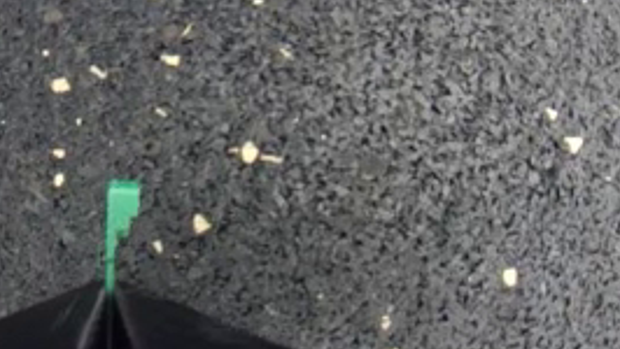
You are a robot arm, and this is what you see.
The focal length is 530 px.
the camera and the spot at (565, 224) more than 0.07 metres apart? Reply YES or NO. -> YES
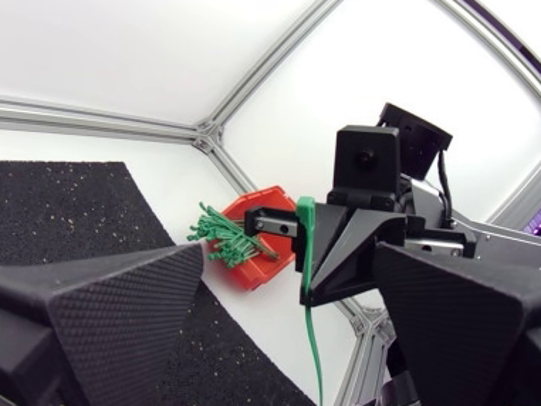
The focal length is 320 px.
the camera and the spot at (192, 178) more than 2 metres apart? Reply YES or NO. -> NO
